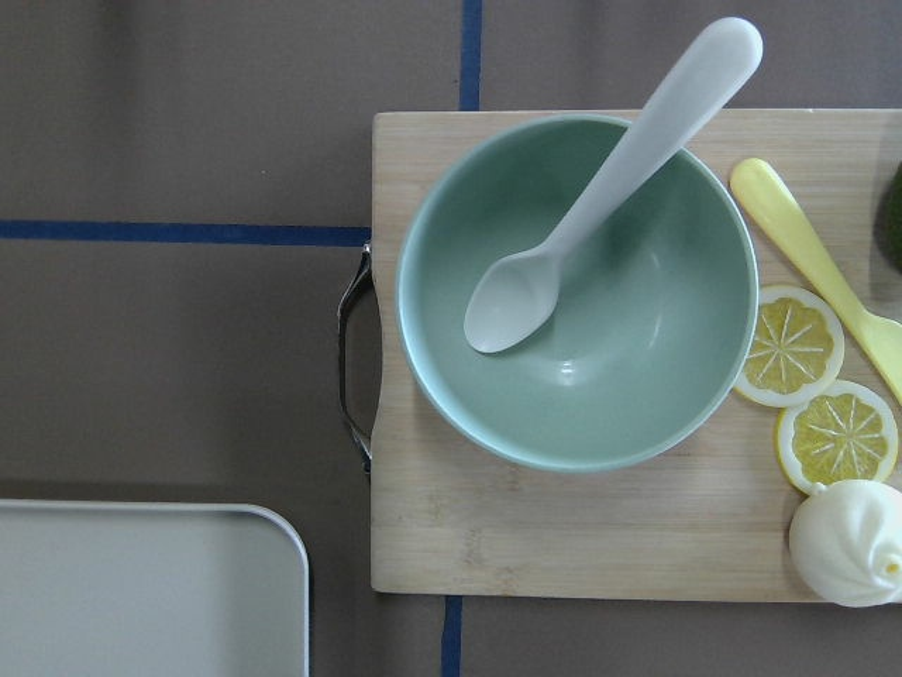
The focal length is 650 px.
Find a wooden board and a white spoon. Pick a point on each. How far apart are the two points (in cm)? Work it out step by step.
Wooden board: pixel (687, 525), depth ≈ 32.2 cm
White spoon: pixel (515, 296), depth ≈ 28.8 cm
Gap across the image ≈ 14.2 cm
Depth gap = 32.2 - 28.8 = 3.4 cm
Total distance = √(gap across the image² + depth gap²) = √(14.2² + 3.4²) = 14.6 cm
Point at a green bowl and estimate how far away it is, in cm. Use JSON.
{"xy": [637, 356], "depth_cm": 28.5}
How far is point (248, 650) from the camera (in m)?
0.348
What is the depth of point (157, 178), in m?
0.342
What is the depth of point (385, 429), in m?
0.327
